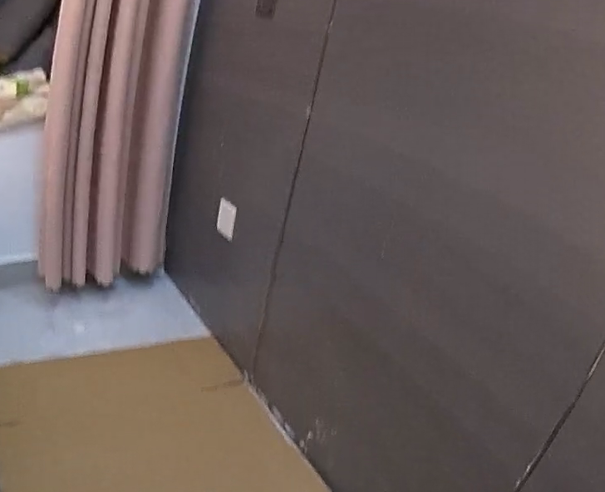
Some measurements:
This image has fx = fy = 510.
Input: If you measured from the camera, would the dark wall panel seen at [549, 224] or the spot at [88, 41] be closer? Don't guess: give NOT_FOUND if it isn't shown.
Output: dark wall panel seen at [549, 224]
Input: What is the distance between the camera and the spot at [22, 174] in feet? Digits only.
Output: 4.8
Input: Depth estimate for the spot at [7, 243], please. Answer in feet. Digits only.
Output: 5.0
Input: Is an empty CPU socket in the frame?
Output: no
